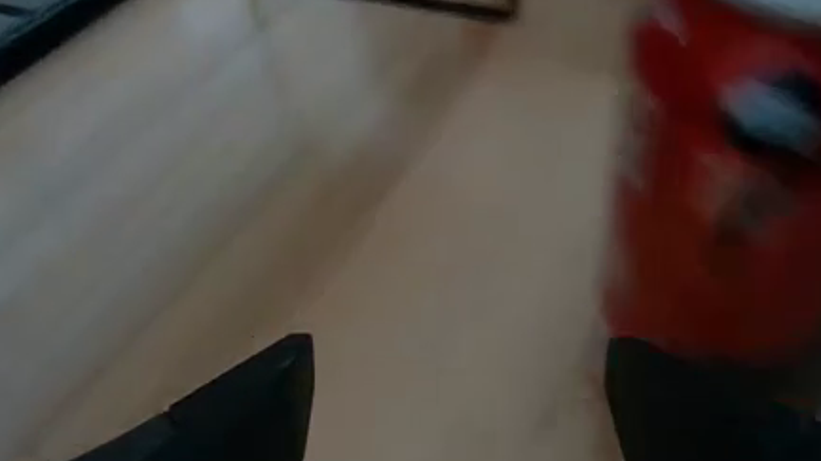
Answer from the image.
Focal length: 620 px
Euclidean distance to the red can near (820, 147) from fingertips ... 0.070 meters
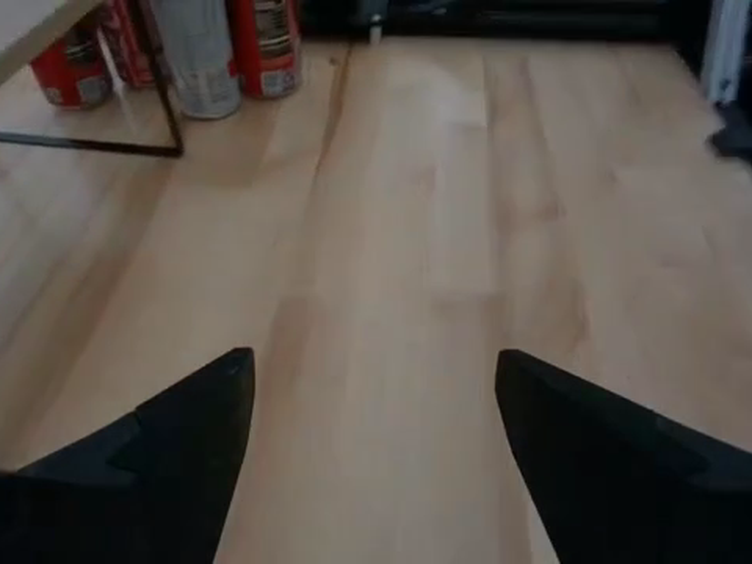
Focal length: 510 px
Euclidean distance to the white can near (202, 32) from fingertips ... 0.381 meters
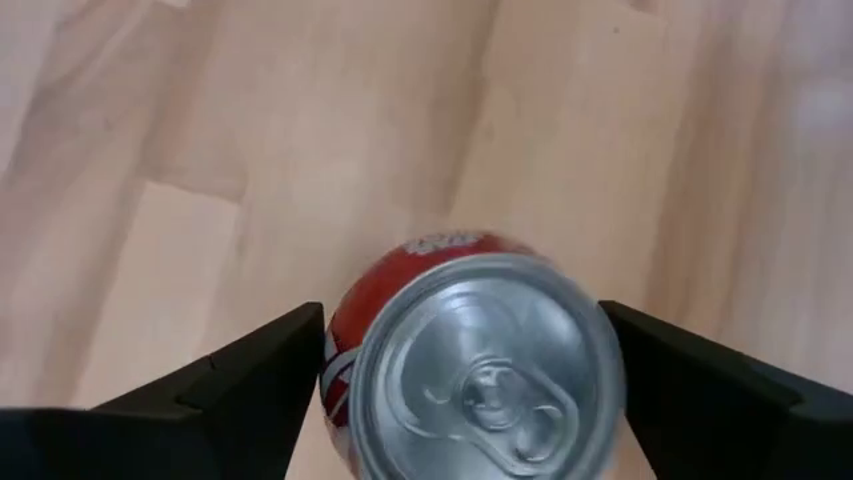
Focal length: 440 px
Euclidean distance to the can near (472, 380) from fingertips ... 0.027 meters
